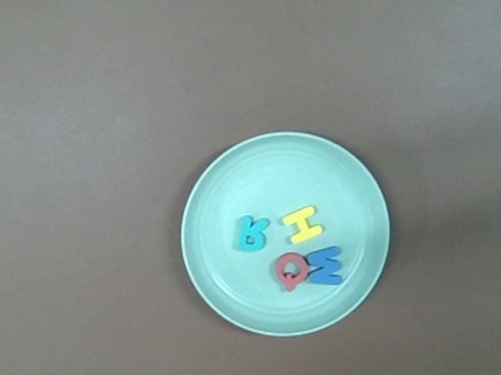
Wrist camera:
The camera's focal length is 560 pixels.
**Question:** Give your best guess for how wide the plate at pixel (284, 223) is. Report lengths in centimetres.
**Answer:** Around 20.0 centimetres.

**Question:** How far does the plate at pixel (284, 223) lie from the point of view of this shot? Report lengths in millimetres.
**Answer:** Around 550 millimetres.

